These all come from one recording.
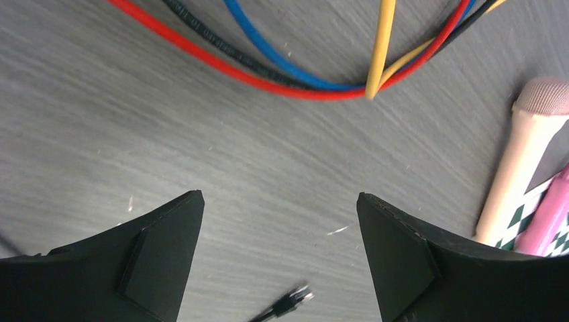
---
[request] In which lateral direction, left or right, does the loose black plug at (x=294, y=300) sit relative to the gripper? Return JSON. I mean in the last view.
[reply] {"estimate": "right"}
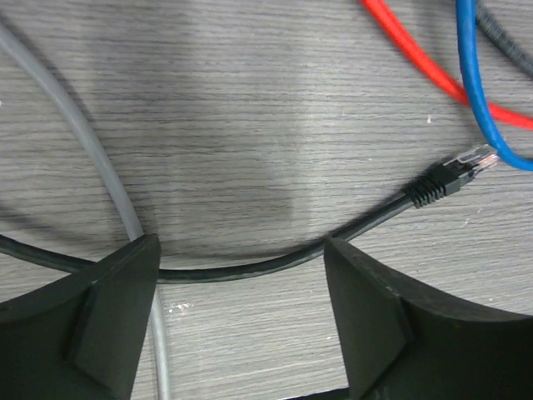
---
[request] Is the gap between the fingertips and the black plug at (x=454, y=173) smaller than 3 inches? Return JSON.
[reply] {"estimate": false}
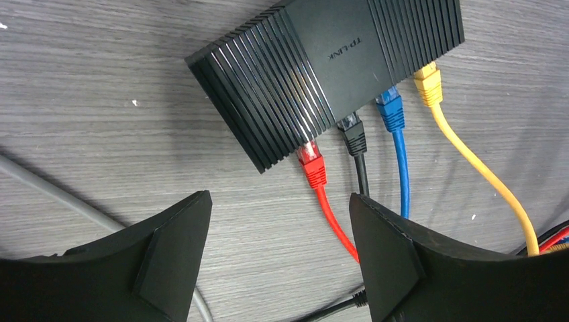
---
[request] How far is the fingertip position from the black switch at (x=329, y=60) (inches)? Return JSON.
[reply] {"estimate_in": 2.9}
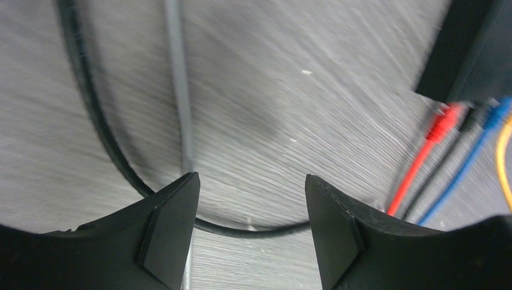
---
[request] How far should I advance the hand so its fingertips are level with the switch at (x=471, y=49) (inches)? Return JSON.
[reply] {"estimate_in": 2.4}
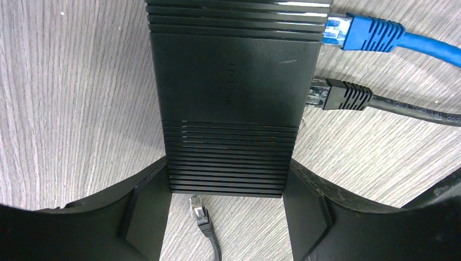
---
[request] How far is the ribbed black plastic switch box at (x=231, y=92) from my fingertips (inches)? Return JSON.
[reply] {"estimate_in": 2.4}
